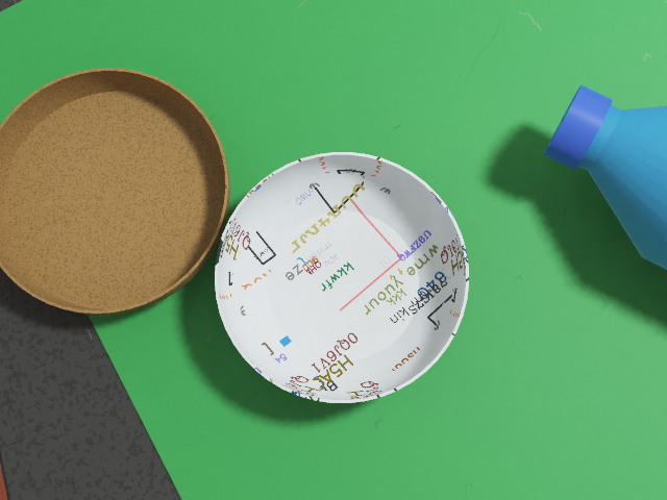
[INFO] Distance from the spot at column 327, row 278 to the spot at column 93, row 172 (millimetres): 109
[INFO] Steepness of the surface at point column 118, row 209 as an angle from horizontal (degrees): 0
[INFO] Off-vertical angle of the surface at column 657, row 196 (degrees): 40
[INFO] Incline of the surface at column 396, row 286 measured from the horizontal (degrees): 0
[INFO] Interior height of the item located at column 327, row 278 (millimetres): 26
